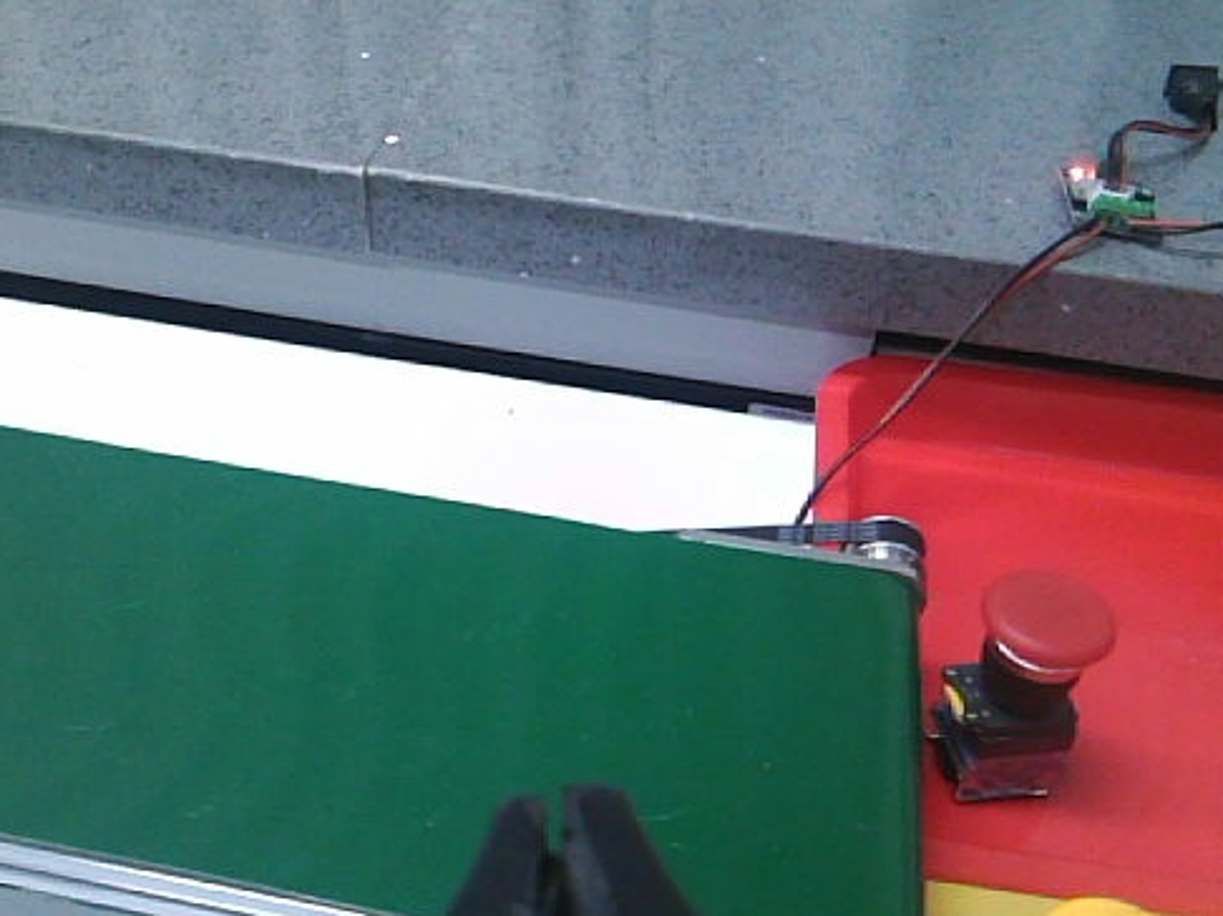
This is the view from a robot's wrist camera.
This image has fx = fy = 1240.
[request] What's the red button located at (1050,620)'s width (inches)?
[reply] For the red button located at (1050,620), the width is 1.5 in.
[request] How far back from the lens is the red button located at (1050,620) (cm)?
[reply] The distance between the lens and the red button located at (1050,620) is 36.8 cm.
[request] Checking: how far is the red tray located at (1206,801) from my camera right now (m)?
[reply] Seen from the camera, the red tray located at (1206,801) lies at a depth of 0.419 m.
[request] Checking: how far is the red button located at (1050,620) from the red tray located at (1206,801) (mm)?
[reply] The red button located at (1050,620) and the red tray located at (1206,801) sit about 108 mm from each other.
